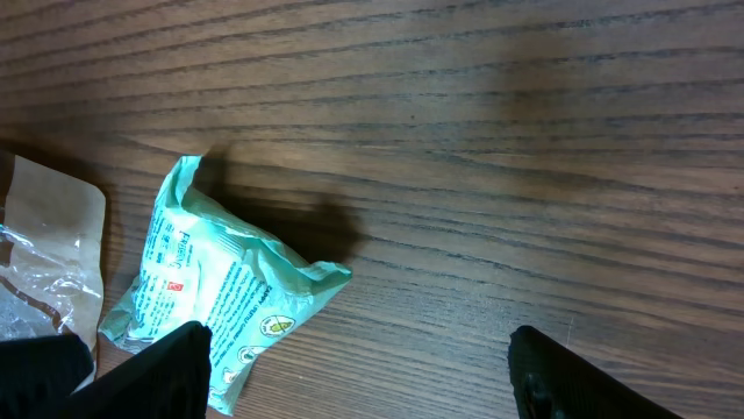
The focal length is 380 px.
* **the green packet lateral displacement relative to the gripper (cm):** 5.1 to the left
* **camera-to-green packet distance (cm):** 13.1
